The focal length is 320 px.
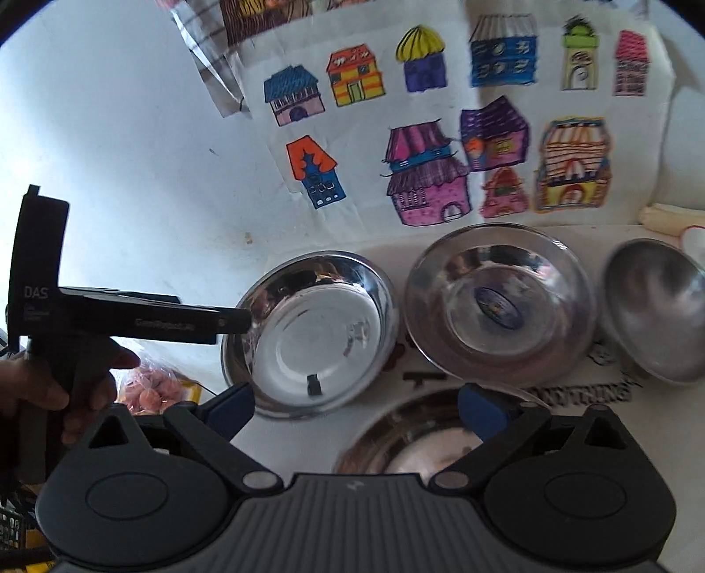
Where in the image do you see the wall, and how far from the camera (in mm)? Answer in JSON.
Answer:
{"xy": [132, 154], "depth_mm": 279}

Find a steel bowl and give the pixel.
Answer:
(652, 309)

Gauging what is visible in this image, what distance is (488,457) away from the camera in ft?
0.202

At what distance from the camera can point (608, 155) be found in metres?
0.207

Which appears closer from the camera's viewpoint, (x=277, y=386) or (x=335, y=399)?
(x=335, y=399)

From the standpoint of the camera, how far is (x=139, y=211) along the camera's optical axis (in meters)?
0.355

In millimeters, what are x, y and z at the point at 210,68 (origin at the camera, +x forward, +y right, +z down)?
(200, -122, -200)

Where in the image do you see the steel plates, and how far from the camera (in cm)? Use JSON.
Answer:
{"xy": [309, 335], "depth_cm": 30.2}

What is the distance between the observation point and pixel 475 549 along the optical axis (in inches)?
1.46

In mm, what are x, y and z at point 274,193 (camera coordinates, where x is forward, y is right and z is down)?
(316, -84, -116)

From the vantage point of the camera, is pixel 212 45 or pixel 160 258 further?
pixel 160 258

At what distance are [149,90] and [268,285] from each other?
240mm

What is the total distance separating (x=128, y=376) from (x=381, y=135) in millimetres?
1011

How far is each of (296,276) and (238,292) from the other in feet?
0.667

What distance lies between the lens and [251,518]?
4.4 centimetres

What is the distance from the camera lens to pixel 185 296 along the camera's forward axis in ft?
1.691

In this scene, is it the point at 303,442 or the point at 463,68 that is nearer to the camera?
the point at 463,68

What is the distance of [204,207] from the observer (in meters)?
0.342

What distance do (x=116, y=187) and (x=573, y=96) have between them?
507 mm

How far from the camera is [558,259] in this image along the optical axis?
24.5cm
